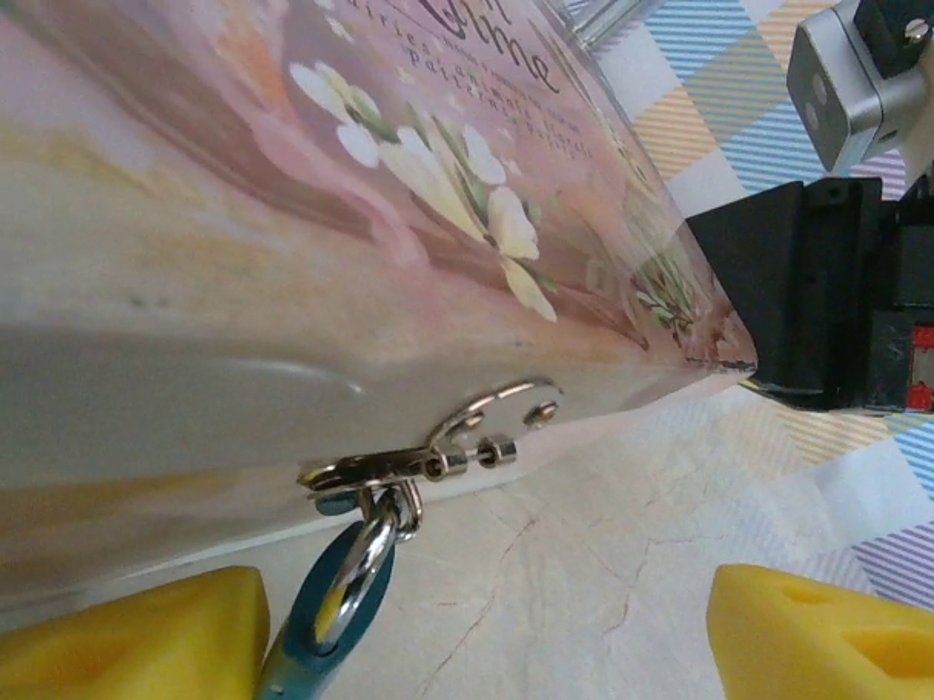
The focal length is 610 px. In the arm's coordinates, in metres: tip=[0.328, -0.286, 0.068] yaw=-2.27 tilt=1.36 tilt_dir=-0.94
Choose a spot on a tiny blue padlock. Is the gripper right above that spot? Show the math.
Tiny blue padlock: pixel (298, 674)
Spot straight below the gripper: (299, 675)
Offset right in the picture ≈ -0.020 m
Offset up in the picture ≈ -0.012 m
Picture right, in the arm's axes = (cos(yaw), sin(yaw)) = (cos(-2.27), sin(-2.27)) = (-0.644, -0.765)
Picture up, in the arm's axes = (-sin(yaw), cos(yaw)) = (0.765, -0.644)
Move = offset right · picture right + offset up · picture up = -0.020 · (-0.644, -0.765) + (-0.012) · (0.765, -0.644) = (0.004, 0.023) m
New position = tip + move = (0.328, -0.286) + (0.004, 0.023) = (0.332, -0.263) m
Length of the move = √(0.004² + 0.023²) = 0.023 m
Lined up (within 0.02 m)? 0.023 ≥ 0.02, so no
